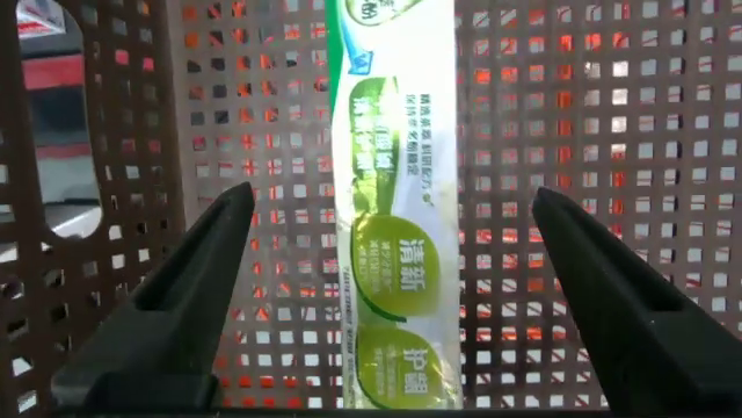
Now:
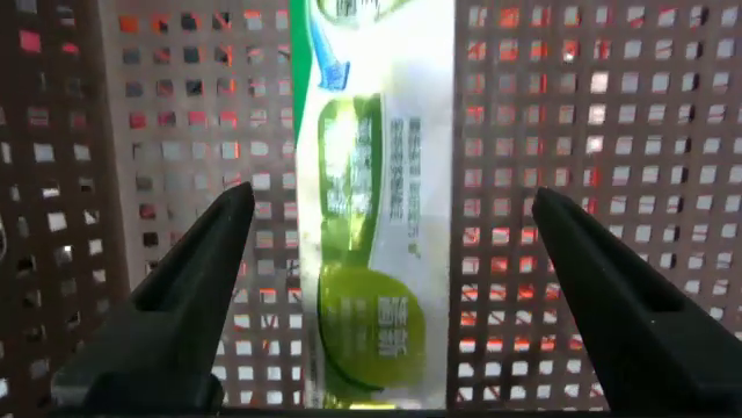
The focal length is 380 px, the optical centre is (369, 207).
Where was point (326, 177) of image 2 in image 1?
[356, 143]
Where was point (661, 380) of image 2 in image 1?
on the gripper
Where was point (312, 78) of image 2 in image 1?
[343, 66]
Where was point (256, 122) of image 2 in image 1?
[295, 116]
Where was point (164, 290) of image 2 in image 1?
on the gripper
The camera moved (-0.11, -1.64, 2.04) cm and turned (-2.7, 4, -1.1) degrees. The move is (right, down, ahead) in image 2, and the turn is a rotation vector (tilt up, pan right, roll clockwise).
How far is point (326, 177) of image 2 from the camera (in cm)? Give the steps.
In image 1: (356, 143)
Lens distortion: small
Without the rotation = (356, 143) rotated by (2.7, -4, 1.1) degrees = (331, 124)
Parallax in y = 124 - 177 = -53 px
Pixels from centre = 124 - 207 = -83 px
Depth = (focal length · move down - pixels from centre · move ahead) / parallax = (380 · (-1.64) - (-83) · 2.04) / (-53) = (-623.2 - (-169.32)) / (-53) = -453.88 / (-53) = 8.6 cm
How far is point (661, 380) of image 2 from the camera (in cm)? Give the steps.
In image 1: it moves with the camera, so can't triangulate
Depth by eye ≈ 6.9 cm
